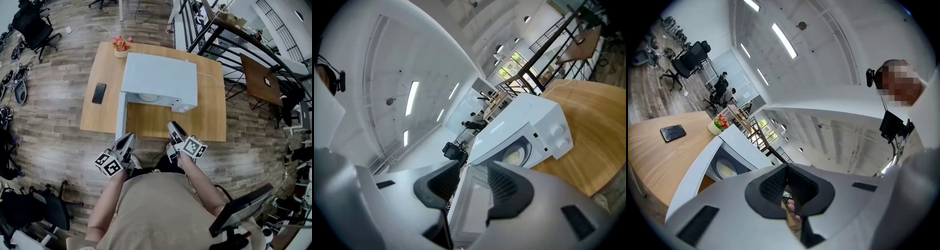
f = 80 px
- the plate at (514, 156) to the point at (520, 163) dist: 6cm
- foreground pick, the plate at (514, 156) vs the point at (455, 81): the plate at (514, 156)
- camera-to-point at (520, 163) distance: 33cm
- depth at the point at (504, 115): 39cm
